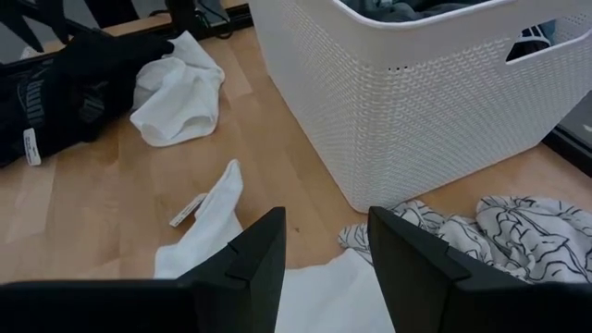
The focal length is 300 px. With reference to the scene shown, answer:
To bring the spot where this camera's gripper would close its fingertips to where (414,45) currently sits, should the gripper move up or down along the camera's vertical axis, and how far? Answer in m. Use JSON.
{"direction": "up", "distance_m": 0.086}

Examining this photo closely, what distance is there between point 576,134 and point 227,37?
617 millimetres

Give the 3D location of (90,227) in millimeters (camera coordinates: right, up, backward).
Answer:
(-250, -70, -353)

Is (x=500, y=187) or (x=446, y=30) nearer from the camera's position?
(x=446, y=30)

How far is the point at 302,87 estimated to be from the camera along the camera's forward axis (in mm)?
331

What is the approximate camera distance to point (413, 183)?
0.31 meters

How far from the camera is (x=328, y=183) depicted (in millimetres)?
364

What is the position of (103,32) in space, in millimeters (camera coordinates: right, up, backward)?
(-365, 251, -550)

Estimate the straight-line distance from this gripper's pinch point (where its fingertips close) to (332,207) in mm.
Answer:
236

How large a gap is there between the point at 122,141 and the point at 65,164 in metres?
0.08

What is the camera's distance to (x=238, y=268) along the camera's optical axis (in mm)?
63

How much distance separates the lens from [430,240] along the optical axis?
0.08 meters

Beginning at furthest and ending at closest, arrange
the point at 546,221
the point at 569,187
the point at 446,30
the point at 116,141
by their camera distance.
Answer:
the point at 116,141 → the point at 569,187 → the point at 546,221 → the point at 446,30

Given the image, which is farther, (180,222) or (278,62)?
(278,62)

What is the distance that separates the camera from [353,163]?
26.6 centimetres

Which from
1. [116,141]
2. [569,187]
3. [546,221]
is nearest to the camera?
[546,221]

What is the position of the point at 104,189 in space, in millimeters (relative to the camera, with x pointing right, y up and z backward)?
(-258, -27, -391)

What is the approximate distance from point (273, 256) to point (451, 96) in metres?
0.19

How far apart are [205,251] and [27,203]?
0.946 feet

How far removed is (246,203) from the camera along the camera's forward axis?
357 mm

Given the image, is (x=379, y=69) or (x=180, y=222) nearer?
(x=379, y=69)

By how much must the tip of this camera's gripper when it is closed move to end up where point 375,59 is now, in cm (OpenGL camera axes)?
(3.2, 8.0, -6.1)

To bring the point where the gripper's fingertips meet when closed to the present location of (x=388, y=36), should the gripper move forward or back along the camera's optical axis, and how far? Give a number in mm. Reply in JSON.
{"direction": "forward", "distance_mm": 45}

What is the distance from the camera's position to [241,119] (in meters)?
0.46

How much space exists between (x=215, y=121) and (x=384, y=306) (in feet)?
1.12

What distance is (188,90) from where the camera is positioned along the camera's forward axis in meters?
0.47

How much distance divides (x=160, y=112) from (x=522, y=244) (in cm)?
44.7
